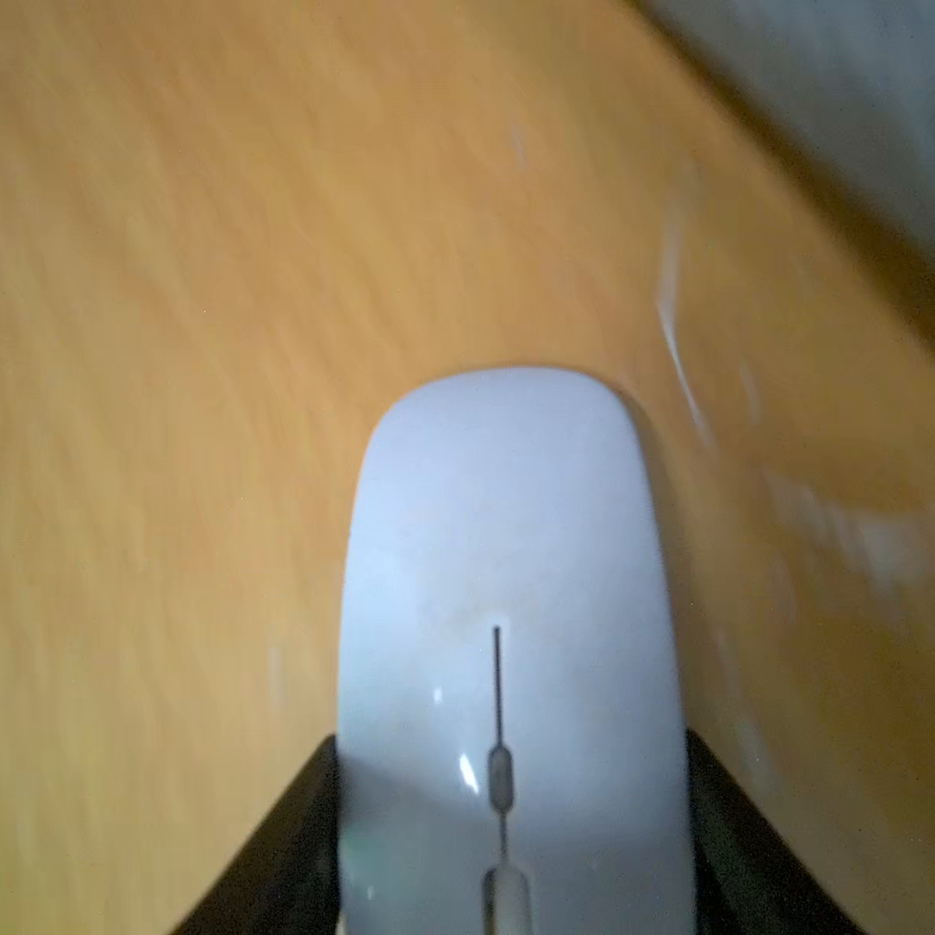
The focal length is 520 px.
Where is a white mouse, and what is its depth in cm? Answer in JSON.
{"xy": [502, 562], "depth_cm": 9.1}
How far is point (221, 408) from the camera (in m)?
0.133
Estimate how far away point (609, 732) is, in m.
0.080
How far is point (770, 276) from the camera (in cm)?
12.2
